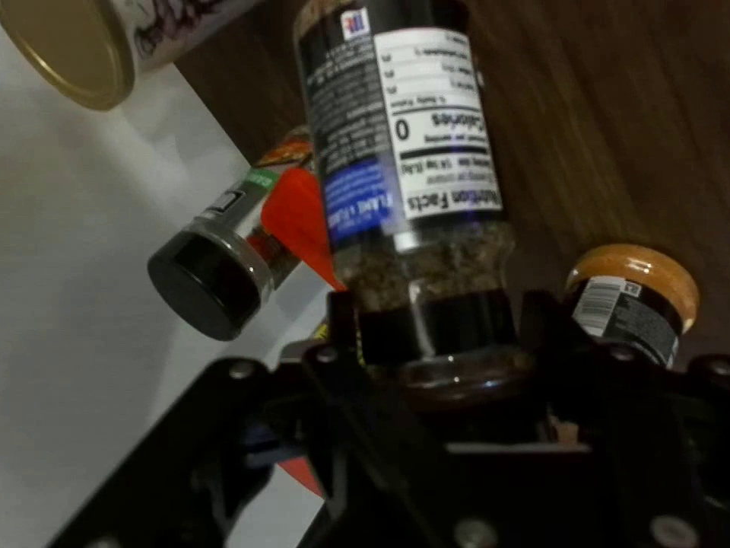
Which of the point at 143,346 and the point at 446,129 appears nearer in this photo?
the point at 446,129

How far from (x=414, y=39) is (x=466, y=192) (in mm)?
41

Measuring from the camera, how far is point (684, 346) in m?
0.278

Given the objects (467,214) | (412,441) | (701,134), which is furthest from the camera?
(701,134)

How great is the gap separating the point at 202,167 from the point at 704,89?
1.200ft

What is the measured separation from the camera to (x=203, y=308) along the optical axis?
0.855 ft

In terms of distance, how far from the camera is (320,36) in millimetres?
149

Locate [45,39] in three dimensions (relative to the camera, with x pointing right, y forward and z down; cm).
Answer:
(-11.9, 20.3, -8.7)

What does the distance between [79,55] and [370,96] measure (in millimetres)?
125

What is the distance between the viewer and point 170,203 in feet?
1.454

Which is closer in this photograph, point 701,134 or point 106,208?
point 701,134

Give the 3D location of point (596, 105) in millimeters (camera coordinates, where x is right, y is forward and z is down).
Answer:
(89, 219, -65)

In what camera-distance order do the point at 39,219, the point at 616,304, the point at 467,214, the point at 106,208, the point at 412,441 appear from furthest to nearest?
the point at 106,208 → the point at 39,219 → the point at 616,304 → the point at 467,214 → the point at 412,441

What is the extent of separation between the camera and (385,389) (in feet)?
0.346

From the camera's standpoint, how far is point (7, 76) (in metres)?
0.368

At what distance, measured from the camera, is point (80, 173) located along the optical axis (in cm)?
39.7

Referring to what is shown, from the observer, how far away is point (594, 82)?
0.701 ft

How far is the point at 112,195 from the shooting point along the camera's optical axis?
411mm

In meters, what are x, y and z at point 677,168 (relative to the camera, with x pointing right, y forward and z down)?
(0.120, 0.220, -0.040)

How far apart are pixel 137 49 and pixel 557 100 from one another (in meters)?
0.160

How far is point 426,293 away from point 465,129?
0.043 meters

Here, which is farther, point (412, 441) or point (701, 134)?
point (701, 134)
